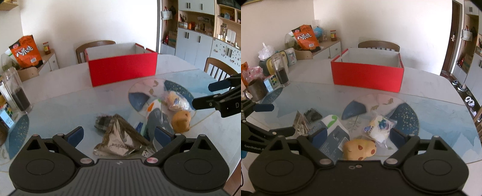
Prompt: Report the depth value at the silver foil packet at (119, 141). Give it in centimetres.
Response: 19.5 cm.

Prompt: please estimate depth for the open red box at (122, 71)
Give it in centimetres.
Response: Its depth is about 41.5 cm.

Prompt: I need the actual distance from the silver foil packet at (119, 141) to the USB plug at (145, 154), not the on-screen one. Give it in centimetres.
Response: Looks like 6.6 cm.

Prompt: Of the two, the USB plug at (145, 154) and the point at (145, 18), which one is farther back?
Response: The point at (145, 18).

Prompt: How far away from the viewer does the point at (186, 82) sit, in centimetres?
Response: 43.5 cm, roughly.

